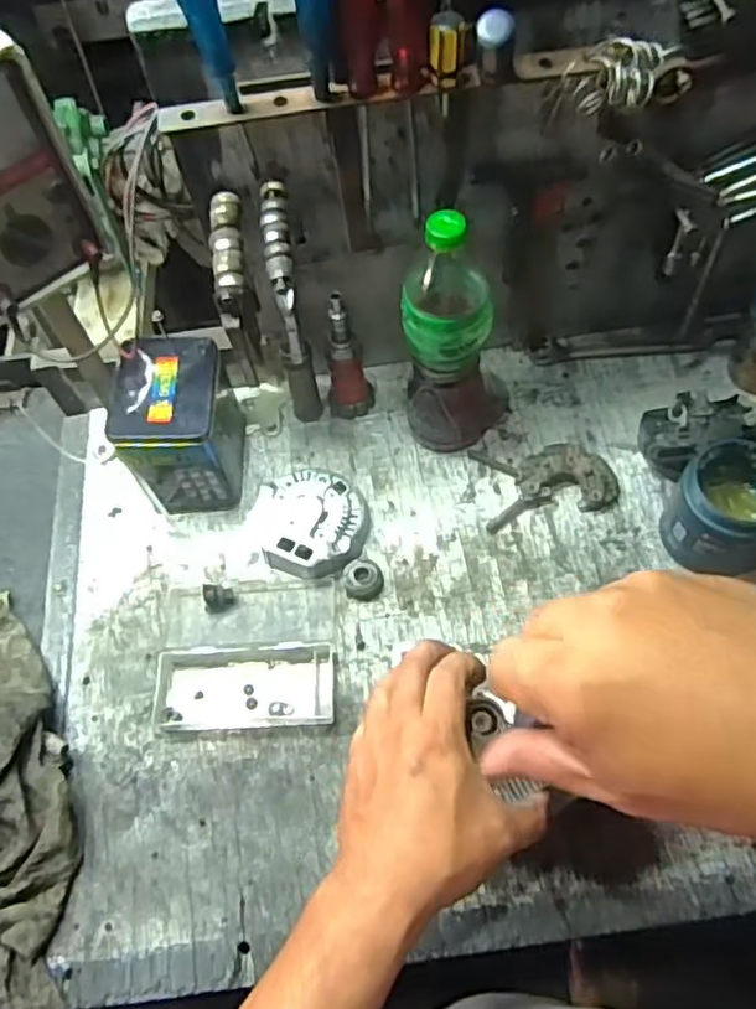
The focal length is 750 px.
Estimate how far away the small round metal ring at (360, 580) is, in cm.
72.1
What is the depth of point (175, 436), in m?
0.708
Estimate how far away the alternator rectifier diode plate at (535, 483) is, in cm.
75.2
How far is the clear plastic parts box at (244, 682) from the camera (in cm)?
67.4
